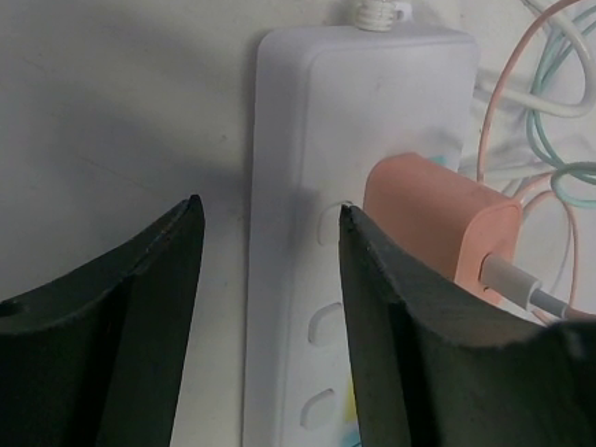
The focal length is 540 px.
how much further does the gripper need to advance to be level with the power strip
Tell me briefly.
About 0.035 meters.

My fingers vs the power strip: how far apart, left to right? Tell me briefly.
Probably 0.023 meters to the right.

